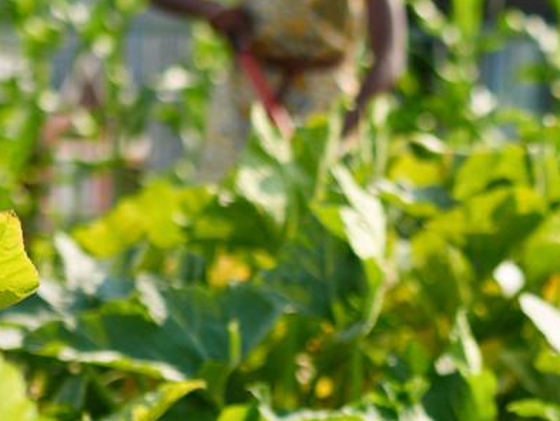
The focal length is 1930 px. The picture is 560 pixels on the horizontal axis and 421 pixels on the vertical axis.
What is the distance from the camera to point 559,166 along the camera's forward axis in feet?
9.25

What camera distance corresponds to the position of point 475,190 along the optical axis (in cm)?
271

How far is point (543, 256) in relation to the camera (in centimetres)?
259

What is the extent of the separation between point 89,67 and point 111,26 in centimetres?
120

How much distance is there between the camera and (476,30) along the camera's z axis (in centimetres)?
580

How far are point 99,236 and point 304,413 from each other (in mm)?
1115

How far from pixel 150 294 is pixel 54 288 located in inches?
8.3

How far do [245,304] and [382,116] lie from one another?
43.2 inches

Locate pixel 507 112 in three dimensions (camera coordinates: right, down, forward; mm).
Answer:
(553, -240, 4709)

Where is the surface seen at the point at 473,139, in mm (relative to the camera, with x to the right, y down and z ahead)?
(460, -170, 4618)

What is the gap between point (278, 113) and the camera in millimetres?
4100

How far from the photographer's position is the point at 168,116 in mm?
6555

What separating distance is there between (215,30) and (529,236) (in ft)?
5.86

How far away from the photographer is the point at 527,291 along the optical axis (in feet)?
8.67

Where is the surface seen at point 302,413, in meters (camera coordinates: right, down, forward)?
(0.02, 0.20, 1.97)

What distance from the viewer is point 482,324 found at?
2.62 metres

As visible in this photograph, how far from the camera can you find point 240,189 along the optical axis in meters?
2.64
